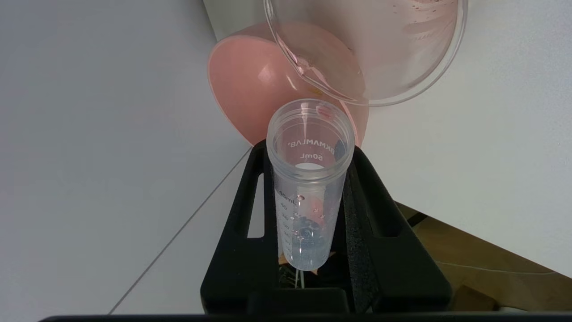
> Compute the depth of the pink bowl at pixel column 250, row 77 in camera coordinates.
The pink bowl at pixel column 250, row 77 sits about 285 mm away.
